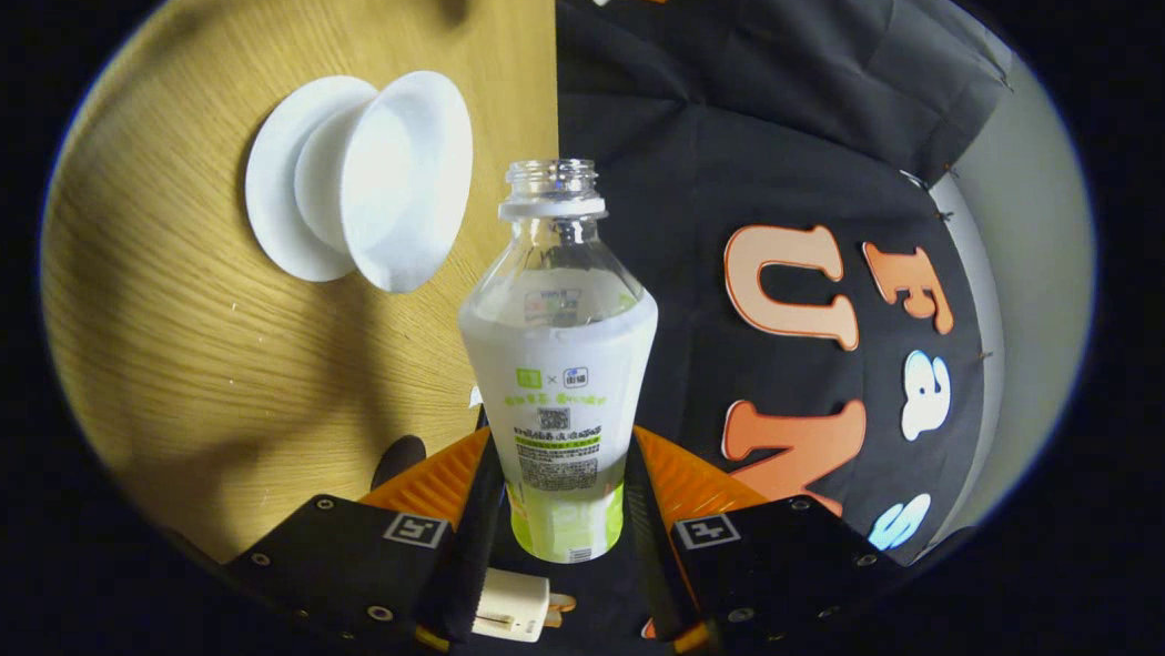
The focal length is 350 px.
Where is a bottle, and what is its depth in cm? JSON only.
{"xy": [560, 310], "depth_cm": 8.2}
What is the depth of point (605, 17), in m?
0.600
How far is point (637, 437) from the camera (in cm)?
12.4
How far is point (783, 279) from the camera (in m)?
0.534
